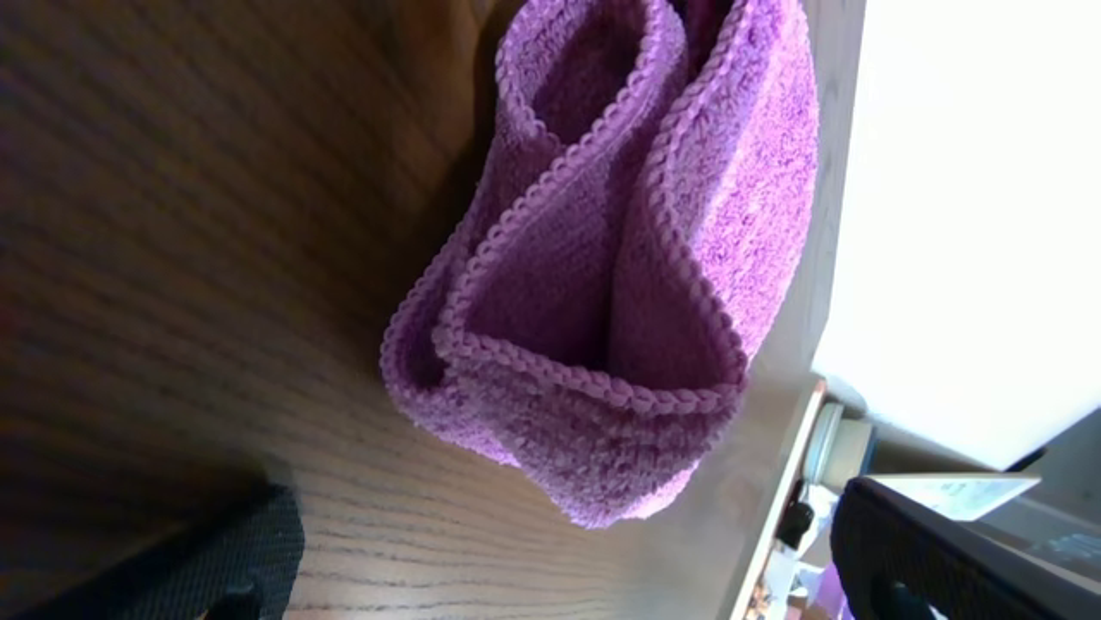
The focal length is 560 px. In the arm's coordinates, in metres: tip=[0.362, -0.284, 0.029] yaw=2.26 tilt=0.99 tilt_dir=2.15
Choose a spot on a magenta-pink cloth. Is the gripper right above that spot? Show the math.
Magenta-pink cloth: pixel (587, 312)
Where the gripper would land: (446, 452)
Gap right in the picture: about 0.019 m
Gap up in the picture: about 0.028 m
Picture right, in the arm's axes = (cos(yaw), sin(yaw)) = (cos(2.26), sin(2.26)) = (-0.636, 0.772)
Picture up, in the arm's axes = (-sin(yaw), cos(yaw)) = (-0.772, -0.636)
Move = gap right * picture right + gap up * picture up = 0.019 * (-0.636, 0.772) + 0.028 * (-0.772, -0.636) = (-0.034, -0.003) m
Goal = tip + move = (0.362, -0.284) + (-0.034, -0.003) = (0.328, -0.287) m
Distance to move = sqrt((-0.034)^2 + (-0.003)^2) = 0.034 m
Lined up (within 0.02 m)? 0.034 >= 0.02, so no
